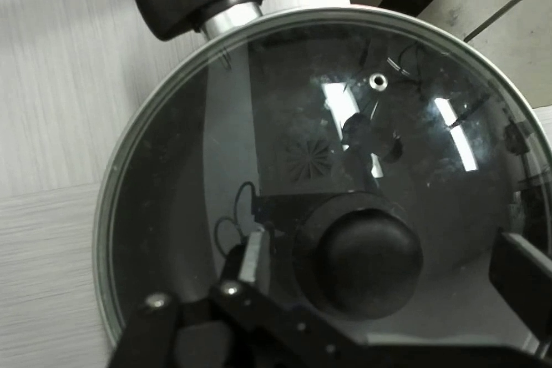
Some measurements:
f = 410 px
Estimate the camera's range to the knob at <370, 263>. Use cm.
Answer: About 17.0 centimetres.
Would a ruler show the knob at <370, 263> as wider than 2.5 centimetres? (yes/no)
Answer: Yes.
